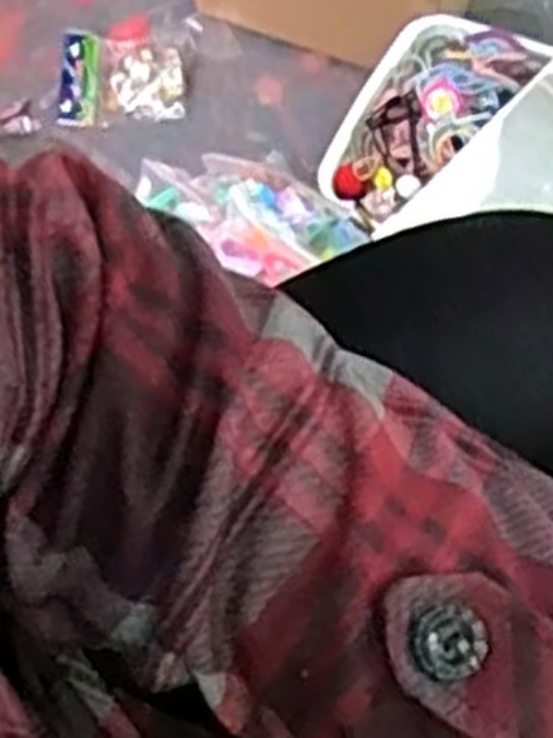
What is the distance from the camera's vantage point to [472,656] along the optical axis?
25.0 centimetres

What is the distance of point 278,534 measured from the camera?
0.264 m

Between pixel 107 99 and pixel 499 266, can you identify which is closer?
pixel 499 266

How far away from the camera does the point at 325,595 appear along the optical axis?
25.8 cm

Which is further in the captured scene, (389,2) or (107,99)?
(107,99)

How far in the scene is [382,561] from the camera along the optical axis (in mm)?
257

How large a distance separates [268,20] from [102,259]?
749mm

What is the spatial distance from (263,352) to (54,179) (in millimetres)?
63

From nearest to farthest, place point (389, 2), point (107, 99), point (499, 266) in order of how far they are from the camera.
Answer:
1. point (499, 266)
2. point (389, 2)
3. point (107, 99)

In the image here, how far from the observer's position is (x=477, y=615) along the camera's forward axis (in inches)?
9.94

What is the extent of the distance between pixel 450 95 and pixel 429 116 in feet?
0.067

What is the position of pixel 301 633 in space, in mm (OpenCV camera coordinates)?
(6, 63, 262)

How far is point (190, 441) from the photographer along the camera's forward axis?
0.864 ft

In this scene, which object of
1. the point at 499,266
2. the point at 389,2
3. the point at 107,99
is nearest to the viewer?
the point at 499,266

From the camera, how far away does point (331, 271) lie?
37.3 centimetres

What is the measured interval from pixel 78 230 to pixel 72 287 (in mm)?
13

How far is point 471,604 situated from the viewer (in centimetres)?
25.4

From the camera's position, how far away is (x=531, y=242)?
35.6 centimetres

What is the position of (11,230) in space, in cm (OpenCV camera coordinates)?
(-5.8, -3.0, 25.1)

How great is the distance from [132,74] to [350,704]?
791mm

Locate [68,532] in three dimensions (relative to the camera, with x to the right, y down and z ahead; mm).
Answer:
(-50, 40, 273)

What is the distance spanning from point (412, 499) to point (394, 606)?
0.028m
